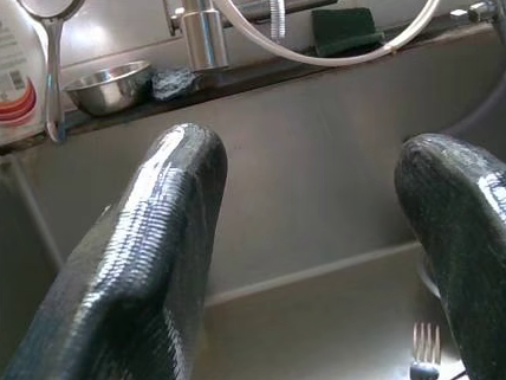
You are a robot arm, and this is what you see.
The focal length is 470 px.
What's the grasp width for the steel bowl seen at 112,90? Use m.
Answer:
0.075
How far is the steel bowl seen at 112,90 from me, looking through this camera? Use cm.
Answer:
43.6
